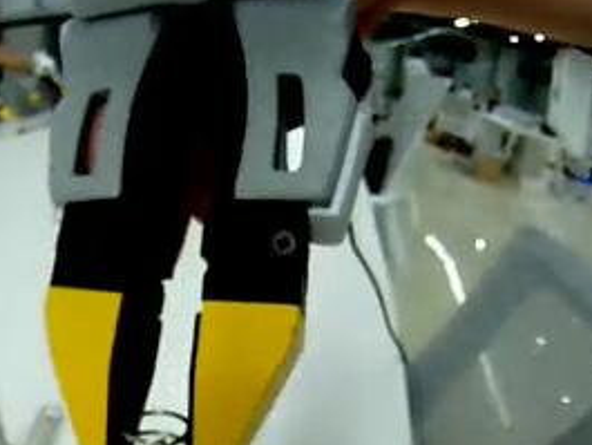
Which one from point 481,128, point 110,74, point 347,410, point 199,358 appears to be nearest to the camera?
point 199,358

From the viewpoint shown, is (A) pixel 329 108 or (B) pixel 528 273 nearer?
(A) pixel 329 108

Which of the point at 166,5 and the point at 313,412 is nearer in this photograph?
the point at 166,5

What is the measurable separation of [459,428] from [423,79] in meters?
1.135

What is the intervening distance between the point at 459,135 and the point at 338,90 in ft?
19.214

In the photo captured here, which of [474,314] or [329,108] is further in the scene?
[474,314]

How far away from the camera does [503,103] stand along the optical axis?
6070mm

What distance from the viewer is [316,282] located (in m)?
0.517

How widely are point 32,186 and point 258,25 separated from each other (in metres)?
0.743

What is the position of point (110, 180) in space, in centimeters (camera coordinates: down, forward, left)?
(-1.1, 10.6, 4.3)

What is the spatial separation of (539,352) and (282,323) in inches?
11.43

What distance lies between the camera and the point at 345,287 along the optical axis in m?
0.518

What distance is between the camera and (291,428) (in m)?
0.302

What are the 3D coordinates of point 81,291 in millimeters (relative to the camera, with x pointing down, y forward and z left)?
(15, 96, 47)

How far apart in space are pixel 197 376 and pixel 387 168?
1237mm

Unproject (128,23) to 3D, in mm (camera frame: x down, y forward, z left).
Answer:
(-57, 119, 42)

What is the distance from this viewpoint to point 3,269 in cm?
44.1

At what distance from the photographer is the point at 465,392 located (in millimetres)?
344

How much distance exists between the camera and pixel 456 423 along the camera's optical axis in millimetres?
332

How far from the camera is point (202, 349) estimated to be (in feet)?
0.297

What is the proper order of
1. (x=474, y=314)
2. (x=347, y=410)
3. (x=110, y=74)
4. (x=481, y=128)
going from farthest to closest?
(x=481, y=128)
(x=474, y=314)
(x=347, y=410)
(x=110, y=74)

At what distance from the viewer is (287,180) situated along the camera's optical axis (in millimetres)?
102

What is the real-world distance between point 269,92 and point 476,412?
1.021ft
